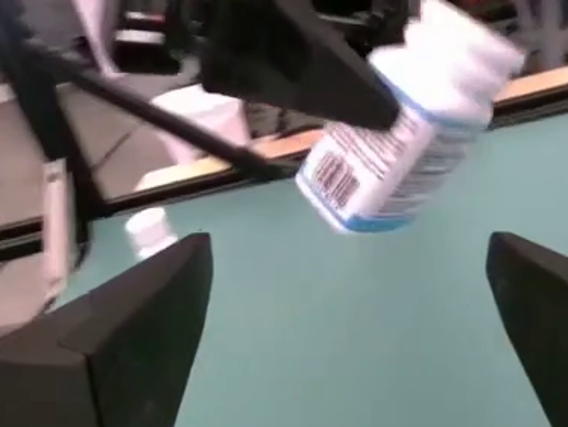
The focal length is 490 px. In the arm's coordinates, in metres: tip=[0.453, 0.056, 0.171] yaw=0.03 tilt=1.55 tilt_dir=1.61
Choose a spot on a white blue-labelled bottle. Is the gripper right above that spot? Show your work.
White blue-labelled bottle: at (371, 173)
Going straight down, the gripper lands: below the image
Error right in the image ≈ 0.010 m
Error up in the image ≈ 0.065 m
Image right, in the arm's axes = (cos(yaw), sin(yaw)) = (cos(0.03), sin(0.03)) = (1.000, 0.030)
Image up, in the arm's axes = (-sin(yaw), cos(yaw)) = (-0.030, 1.000)
Move = error right · image right + error up · image up = 0.010 · (1.000, 0.030) + 0.065 · (-0.030, 1.000) = (0.008, 0.065) m
Target = tip + move = (0.453, 0.056) + (0.008, 0.065) = (0.461, 0.121) m
Length of the move = √(0.008² + 0.065²) = 0.065 m
Lined up (within 0.02 m)? 0.065 ≥ 0.02, so no
